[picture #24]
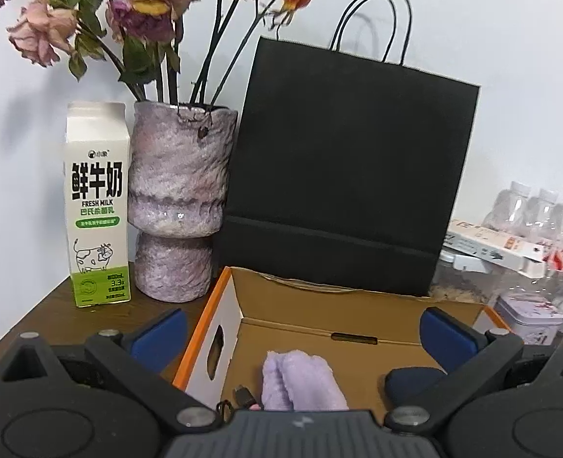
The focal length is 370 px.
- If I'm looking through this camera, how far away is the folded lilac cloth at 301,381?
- 0.26 m
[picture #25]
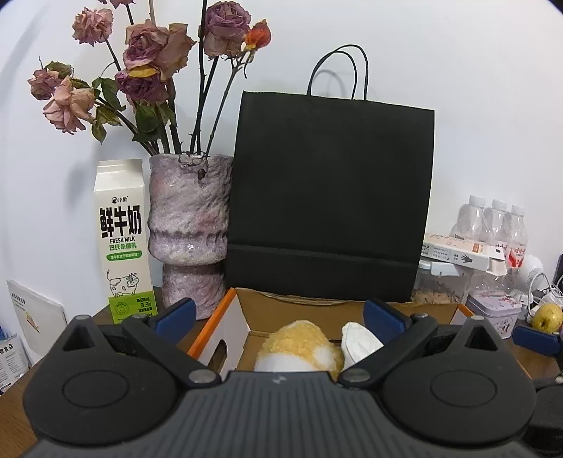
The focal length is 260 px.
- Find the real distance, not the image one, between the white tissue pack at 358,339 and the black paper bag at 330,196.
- 0.18 m
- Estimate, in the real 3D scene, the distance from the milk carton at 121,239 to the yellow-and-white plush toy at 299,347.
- 0.27 m
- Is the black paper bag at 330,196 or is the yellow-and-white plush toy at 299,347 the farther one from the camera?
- The black paper bag
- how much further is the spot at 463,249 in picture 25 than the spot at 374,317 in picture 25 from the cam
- 0.18 m
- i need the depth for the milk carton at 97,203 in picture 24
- 0.36 m
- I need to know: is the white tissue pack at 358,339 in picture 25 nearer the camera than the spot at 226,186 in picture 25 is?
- Yes
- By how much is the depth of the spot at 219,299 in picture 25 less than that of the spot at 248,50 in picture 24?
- 0.06 m
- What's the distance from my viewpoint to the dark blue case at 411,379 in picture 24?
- 0.32 m
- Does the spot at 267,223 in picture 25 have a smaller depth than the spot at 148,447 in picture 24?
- No
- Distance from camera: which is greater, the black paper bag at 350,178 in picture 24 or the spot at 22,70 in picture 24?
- The spot at 22,70 in picture 24
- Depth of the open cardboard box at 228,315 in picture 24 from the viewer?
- 0.37 m
